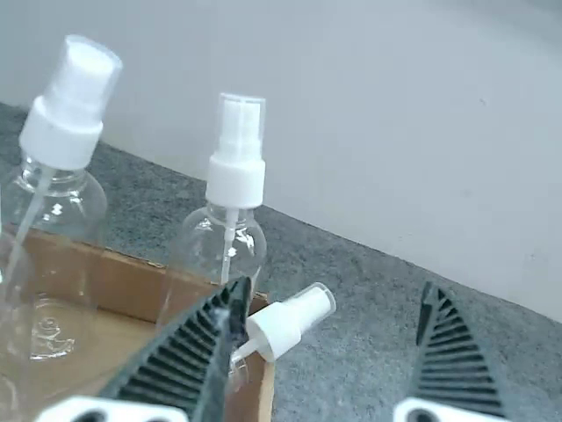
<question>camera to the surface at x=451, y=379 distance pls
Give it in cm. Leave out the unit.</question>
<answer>8.4</answer>
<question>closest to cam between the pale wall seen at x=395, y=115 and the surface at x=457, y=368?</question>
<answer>surface at x=457, y=368</answer>
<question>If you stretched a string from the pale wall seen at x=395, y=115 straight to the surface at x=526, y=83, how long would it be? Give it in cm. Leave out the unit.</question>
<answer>9.3</answer>
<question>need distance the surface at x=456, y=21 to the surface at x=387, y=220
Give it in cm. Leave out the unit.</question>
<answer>16.6</answer>
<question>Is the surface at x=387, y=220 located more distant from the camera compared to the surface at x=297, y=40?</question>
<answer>Yes</answer>
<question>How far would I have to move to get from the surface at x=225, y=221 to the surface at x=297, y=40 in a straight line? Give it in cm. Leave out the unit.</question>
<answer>19.1</answer>
